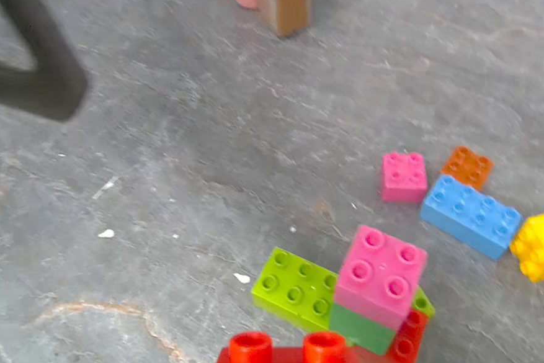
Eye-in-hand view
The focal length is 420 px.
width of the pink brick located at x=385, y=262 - 3 cm
